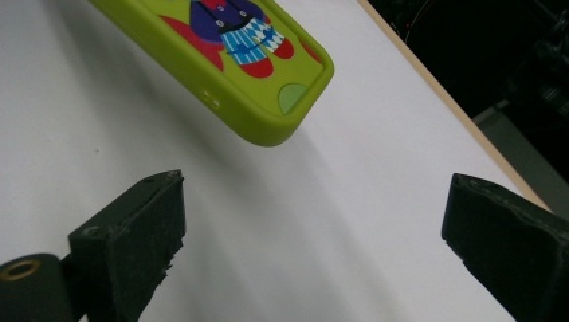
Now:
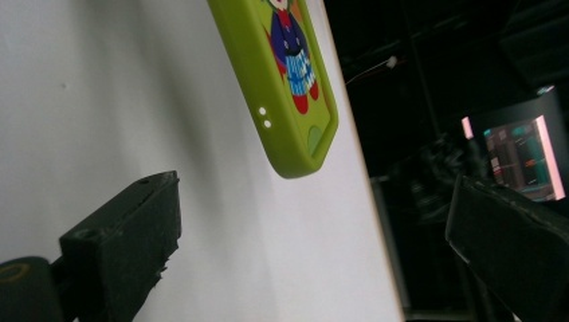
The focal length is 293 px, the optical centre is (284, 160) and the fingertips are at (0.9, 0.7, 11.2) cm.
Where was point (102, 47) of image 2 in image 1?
[116, 109]
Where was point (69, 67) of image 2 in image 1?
[96, 135]
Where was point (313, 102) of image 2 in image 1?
[283, 61]
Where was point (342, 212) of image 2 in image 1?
[432, 158]
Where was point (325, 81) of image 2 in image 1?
[303, 34]
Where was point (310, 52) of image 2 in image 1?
[270, 16]
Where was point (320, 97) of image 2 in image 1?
[297, 53]
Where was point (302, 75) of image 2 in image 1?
[257, 42]
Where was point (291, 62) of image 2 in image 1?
[232, 36]
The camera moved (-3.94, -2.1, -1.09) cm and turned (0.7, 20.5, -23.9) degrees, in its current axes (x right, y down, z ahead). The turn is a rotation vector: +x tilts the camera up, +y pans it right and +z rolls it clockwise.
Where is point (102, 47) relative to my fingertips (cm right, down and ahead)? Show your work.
Match in image 1: (116, 109)
Lens distortion: small
Without the rotation = (116, 109) rotated by (-0.7, -20.5, 23.9) degrees = (-11, -13)
Disparity in x = -11 - 102 = -113 px
Pixels from centre = -11 - 284 = -295 px
Depth = (focal length · move right - pixels from centre · move ahead) / disparity = (293 · (-3.94) - (-295) · (-1.09)) / (-113) = (-1154.42 - 321.55) / (-113) = -1475.97 / (-113) = 13.1 cm
Right of the camera ≈ -8.3 cm
Down from the camera ≈ -5.1 cm
From the fingertips = (right, down, depth) - fingertips = (-8.3, -5.1, 13.1) - (0.9, 0.7, 11.2) = (-9.2, -5.8, 1.9) cm
Between the fingers? no
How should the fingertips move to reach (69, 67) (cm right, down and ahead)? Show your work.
Match in image 1: (96, 135)
Lens distortion: small
Without the rotation = (96, 135) rotated by (-0.7, -20.5, 23.9) degrees = (-60, 1)
Disparity in x = -60 - 69 = -129 px
Pixels from centre = -60 - 284 = -344 px
Depth = (focal length · move right - pixels from centre · move ahead) / disparity = (293 · (-3.94) - (-344) · (-1.09)) / (-129) = (-1154.42 - 374.96) / (-129) = -1529.38 / (-129) = 11.9 cm
Right of the camera ≈ -8.9 cm
Down from the camera ≈ -3.8 cm
From the fingertips = (right, down, depth) - fingertips = (-8.9, -3.8, 11.9) - (0.9, 0.7, 11.2) = (-9.8, -4.5, 0.7) cm
Between the fingers? no
